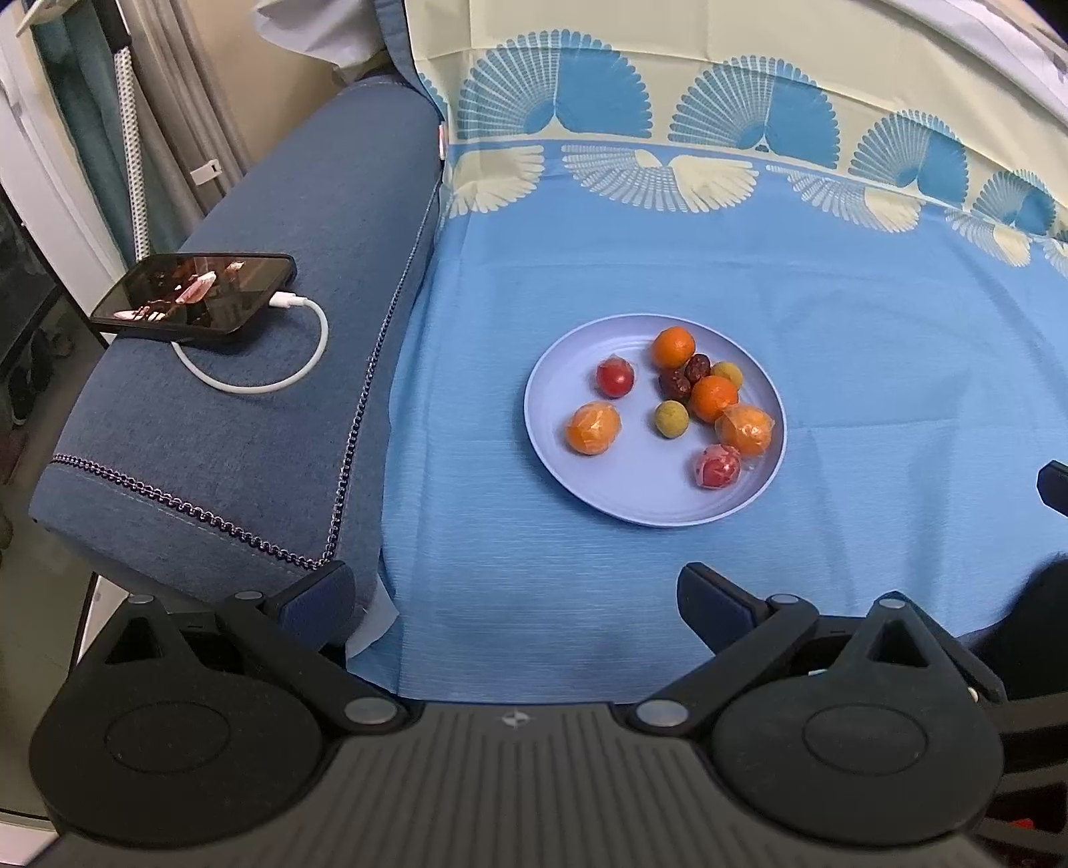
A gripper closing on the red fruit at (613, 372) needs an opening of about 3.1 cm.
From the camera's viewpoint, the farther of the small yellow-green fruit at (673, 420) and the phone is the small yellow-green fruit.
